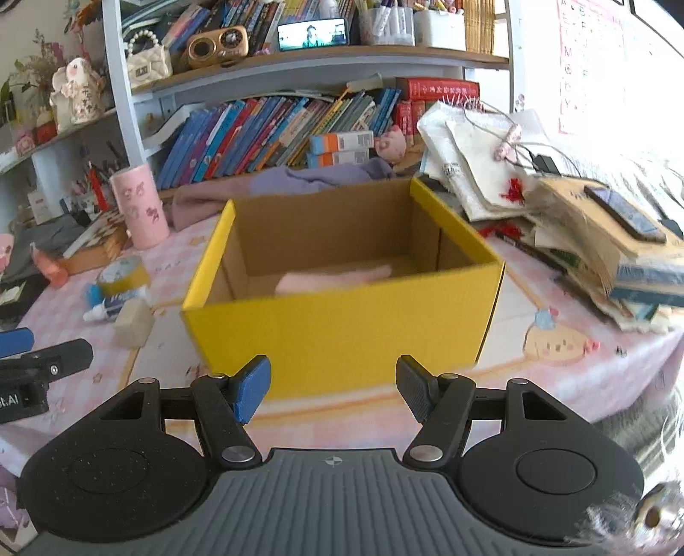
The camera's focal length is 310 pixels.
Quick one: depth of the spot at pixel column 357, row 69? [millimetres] Approx. 732 millimetres.
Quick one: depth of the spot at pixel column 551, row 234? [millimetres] Approx. 403 millimetres.
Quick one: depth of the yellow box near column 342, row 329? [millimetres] Approx. 229 millimetres.
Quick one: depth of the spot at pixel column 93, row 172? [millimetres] Approx. 608 millimetres.
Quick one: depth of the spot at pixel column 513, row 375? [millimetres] Approx. 267 millimetres.
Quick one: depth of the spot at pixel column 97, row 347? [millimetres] Approx. 341 millimetres.
